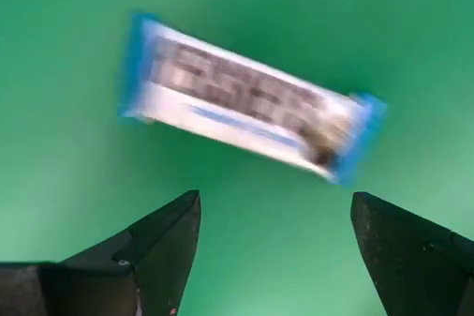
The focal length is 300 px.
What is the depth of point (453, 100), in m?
0.106
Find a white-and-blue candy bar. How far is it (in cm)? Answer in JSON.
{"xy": [251, 109], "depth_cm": 9.9}
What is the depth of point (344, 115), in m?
0.102
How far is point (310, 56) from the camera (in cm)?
9.8
